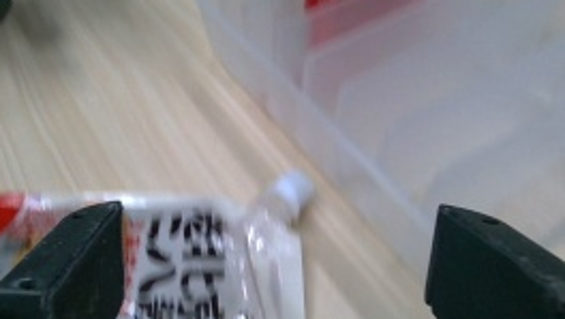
[request] How far away does the spot at column 46, row 281 sit from the point where this was shot?
[reply] approximately 0.062 m
[request] Depth of the spot at column 103, row 114 from the viewer?
[reply] approximately 0.275 m
[request] Which is closer to where the photo was taken from, the spot at column 439, row 76 or the spot at column 197, row 279?
[reply] the spot at column 197, row 279
[request] i need the depth for the spot at column 230, row 84
[reply] approximately 0.287 m
